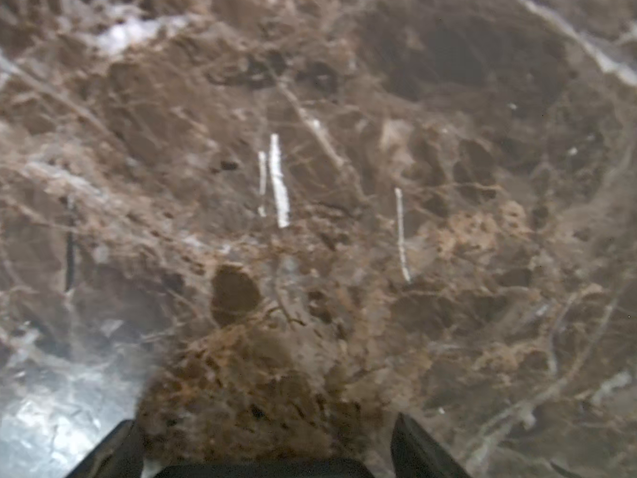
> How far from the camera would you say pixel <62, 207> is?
8.3 cm
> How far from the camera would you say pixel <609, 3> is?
12.1 cm
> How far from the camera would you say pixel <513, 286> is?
11.4 cm
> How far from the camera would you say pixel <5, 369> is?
8.0 cm
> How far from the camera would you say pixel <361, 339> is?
10.2 cm
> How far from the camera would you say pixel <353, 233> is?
10.2 cm
